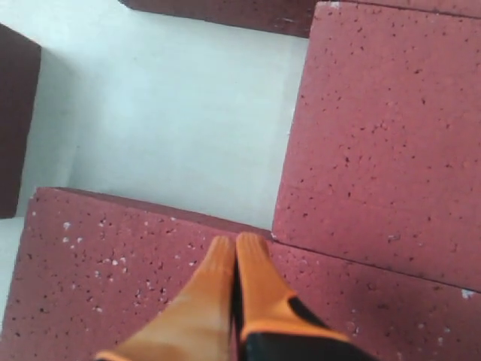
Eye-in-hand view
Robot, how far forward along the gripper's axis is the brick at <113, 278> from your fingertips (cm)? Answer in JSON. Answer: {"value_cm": 5.3}
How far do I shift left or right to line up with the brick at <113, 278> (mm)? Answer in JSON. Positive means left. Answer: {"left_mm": 62}
